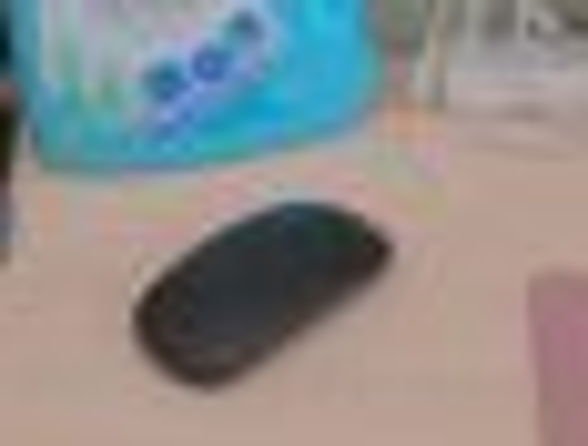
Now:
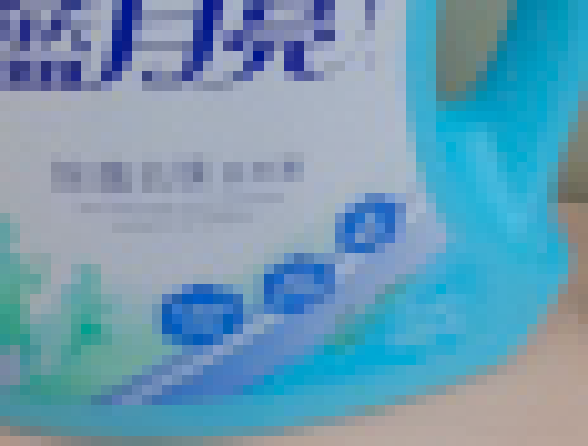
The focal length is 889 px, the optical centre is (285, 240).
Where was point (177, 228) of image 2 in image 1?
[150, 34]
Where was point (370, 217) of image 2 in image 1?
[243, 26]
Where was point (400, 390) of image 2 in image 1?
[283, 135]
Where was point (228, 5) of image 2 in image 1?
out of view
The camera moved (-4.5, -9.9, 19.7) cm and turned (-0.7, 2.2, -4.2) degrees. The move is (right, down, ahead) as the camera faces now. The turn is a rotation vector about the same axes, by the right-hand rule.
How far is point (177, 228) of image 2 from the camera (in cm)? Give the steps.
Match in image 1: (150, 34)
Lens distortion: too large to triangulate
Estimated depth ~ 18.4 cm
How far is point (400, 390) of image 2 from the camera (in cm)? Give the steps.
Match in image 1: (283, 135)
Lens distortion: small
Without the rotation = (283, 135) rotated by (0.7, -2.2, 4.2) degrees = (257, 123)
Shift in y = 123 - 390 = -267 px
Pixels from centre = 123 - 240 = -117 px
Depth = (focal length * move down - pixels from centre * move ahead) / shift = (889 * (-9.9) - (-117) * 19.7) / (-267) = (-8801.1 - (-2304.9)) / (-267) = -6496.2 / (-267) = 24.3 cm
